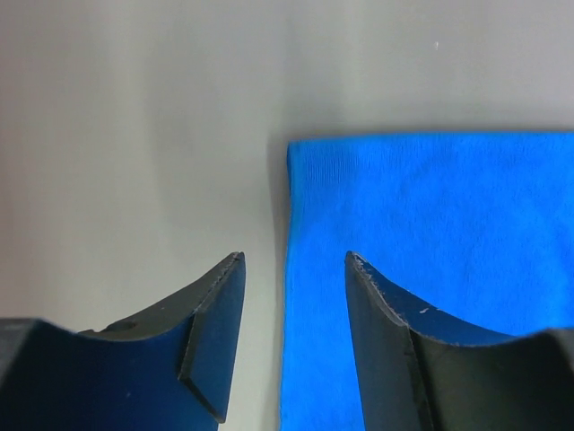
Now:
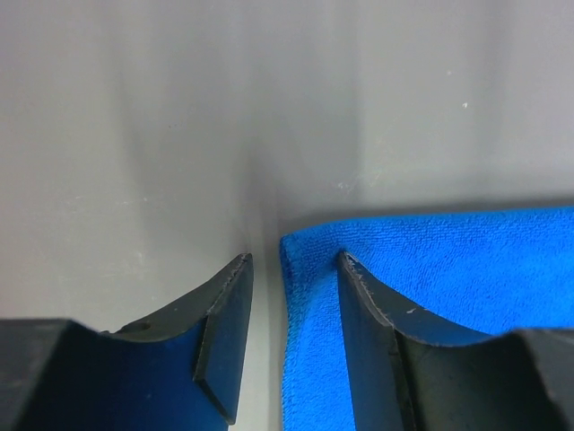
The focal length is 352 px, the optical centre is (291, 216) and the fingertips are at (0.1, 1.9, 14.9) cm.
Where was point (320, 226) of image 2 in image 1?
[321, 140]
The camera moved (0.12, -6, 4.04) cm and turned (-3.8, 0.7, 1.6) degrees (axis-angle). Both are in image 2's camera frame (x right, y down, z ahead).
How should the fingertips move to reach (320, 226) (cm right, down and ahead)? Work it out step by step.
Same point in image 1: (321, 140)
Lens distortion: small
Without the rotation = (321, 140) rotated by (3.8, -0.7, -1.6) degrees = (315, 114)
Disparity in y = 114 - 226 = -112 px
Pixels from centre = 114 - 216 = -102 px
Depth = (focal length × move down - pixels from centre × move ahead) / disparity = (352 × (-6) - (-102) × 4.04) / (-112) = (-2112 - (-412.08)) / (-112) = -1699.92 / (-112) = 15.2 cm
Right of the camera = (x - centre x) × depth / focal length = (320 - 291) × 15.2 / 352 = 1.3 cm
Down from the camera = (y - centre y) × depth / focal length = (226 - 216) × 15.2 / 352 = 0.4 cm
Offset = (right, down, depth) - fingertips = (1.3, 0.4, 15.2) - (0.1, 1.9, 14.9) = (1.2, -1.5, 0.3) cm
Between the fingers? maybe
